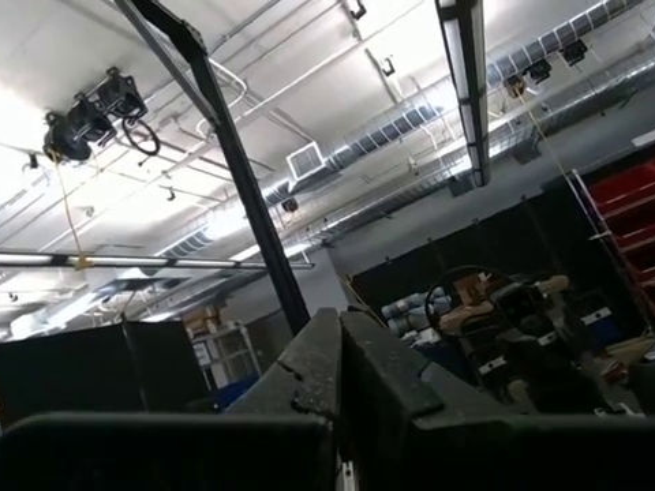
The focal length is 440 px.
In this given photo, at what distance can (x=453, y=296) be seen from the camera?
3261 millimetres

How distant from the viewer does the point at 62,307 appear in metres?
4.270

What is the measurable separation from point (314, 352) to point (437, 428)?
1.17 inches

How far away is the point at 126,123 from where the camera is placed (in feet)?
8.901

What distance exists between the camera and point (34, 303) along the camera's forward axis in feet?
14.292

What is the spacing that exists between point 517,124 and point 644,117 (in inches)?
42.24

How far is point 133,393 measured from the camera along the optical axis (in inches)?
102.89

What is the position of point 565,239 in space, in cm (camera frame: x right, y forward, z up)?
(198.9, 383.4, 5.0)

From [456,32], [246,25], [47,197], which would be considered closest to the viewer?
[456,32]

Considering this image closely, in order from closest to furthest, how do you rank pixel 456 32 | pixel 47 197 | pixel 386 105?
1. pixel 456 32
2. pixel 47 197
3. pixel 386 105

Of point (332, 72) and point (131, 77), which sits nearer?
point (131, 77)

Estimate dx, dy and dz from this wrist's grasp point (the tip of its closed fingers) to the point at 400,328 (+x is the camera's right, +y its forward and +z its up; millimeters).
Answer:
(470, 2816, -524)

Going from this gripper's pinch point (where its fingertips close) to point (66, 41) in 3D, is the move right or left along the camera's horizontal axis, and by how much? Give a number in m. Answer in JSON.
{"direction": "left", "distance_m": 1.413}

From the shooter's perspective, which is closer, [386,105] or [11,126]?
[11,126]

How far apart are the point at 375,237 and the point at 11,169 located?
3.598 metres

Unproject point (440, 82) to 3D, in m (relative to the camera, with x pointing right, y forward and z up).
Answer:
(0.921, 3.708, 1.347)

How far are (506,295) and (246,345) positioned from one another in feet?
14.368

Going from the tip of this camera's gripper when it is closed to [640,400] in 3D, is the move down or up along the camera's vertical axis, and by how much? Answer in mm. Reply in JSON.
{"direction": "down", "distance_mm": 138}

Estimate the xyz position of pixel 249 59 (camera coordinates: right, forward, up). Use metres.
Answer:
(-0.526, 2.888, 1.239)

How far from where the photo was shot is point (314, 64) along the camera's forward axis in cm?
317.5

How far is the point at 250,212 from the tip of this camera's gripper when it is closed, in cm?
75.4

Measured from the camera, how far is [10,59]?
2.190 metres

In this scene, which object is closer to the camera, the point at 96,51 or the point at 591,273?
the point at 96,51

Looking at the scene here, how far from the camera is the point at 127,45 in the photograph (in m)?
2.437

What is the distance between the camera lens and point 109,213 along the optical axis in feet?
12.237

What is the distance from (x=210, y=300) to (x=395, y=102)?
297.4 centimetres

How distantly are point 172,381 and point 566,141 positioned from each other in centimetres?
427.2
